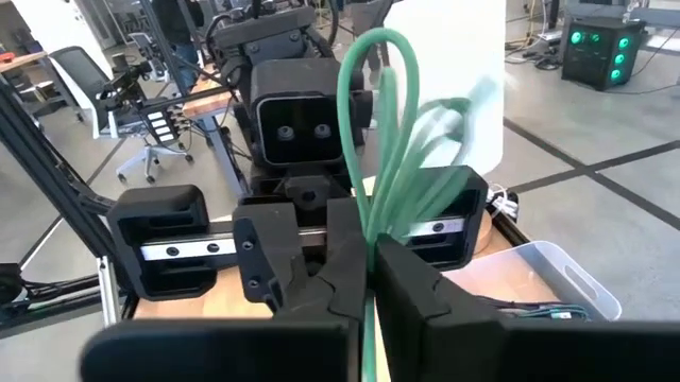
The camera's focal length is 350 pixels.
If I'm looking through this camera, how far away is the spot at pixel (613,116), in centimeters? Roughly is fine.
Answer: The depth is 247 centimeters.
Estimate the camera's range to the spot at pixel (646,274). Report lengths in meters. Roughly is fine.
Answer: Maybe 1.42 meters.
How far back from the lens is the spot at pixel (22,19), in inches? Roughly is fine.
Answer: That's 168 inches.
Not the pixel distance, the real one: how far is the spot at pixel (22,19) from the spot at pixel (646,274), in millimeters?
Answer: Close to 6424 millimeters.
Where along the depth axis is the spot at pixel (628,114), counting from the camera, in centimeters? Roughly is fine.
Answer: 245 centimeters, roughly.
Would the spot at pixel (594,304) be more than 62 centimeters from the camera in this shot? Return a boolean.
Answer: false
